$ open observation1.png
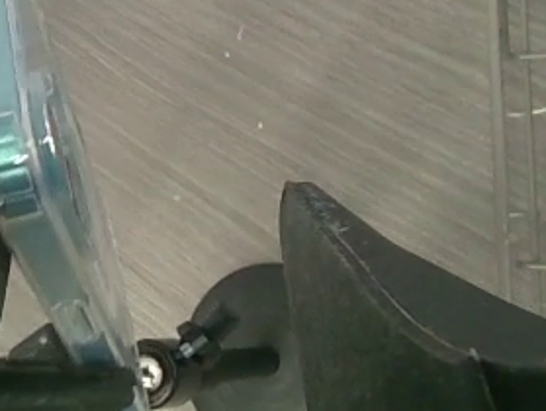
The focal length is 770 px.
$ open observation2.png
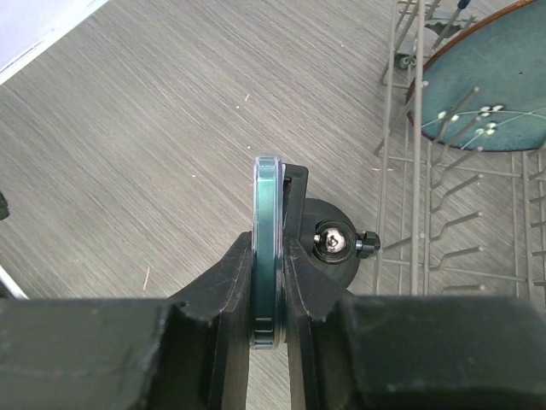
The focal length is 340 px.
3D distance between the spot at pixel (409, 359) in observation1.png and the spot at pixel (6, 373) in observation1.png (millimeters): 115
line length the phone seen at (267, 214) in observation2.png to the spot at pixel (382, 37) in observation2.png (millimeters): 415
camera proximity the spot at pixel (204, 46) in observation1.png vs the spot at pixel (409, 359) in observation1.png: spot at pixel (409, 359) in observation1.png
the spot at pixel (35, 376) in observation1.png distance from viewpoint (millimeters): 171
